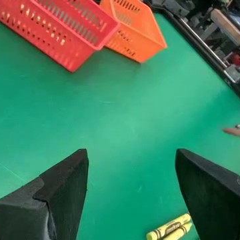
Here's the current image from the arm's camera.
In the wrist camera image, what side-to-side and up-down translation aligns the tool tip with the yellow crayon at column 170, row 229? 1.9 inches right; 4.7 inches down
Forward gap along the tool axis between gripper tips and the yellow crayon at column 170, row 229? 2.7 inches
